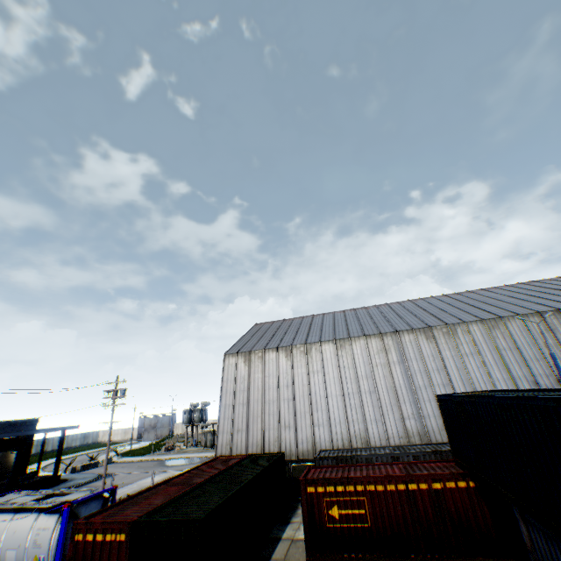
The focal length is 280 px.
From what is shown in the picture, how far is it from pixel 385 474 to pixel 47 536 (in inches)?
600

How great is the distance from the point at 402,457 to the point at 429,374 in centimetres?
895

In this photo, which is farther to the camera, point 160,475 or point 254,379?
point 160,475

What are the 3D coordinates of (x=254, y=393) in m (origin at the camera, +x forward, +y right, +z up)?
(26.44, -2.44, -10.62)

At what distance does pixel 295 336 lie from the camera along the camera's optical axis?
31188 millimetres

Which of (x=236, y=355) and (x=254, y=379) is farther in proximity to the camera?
(x=236, y=355)

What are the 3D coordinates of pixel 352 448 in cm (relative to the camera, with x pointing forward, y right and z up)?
(1947, 502, -1165)

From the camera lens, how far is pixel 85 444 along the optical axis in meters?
73.2

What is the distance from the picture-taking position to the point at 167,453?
46.8 metres

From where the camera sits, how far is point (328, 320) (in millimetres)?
35469

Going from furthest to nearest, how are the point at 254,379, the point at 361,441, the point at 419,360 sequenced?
the point at 254,379, the point at 419,360, the point at 361,441

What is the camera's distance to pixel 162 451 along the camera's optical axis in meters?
49.1

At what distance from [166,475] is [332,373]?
72.9 ft

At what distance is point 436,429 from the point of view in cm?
2125

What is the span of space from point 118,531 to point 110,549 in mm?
573

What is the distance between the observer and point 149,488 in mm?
14211

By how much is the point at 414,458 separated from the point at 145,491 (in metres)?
14.8

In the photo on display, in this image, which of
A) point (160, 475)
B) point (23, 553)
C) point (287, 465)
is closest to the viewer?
point (23, 553)

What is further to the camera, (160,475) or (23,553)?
(160,475)

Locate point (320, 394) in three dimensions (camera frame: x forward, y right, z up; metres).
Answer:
(24.86, 3.53, -10.06)

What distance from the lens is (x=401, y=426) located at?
21.9 metres

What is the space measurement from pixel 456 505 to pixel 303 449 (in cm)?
1321

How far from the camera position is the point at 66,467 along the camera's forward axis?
40781 millimetres
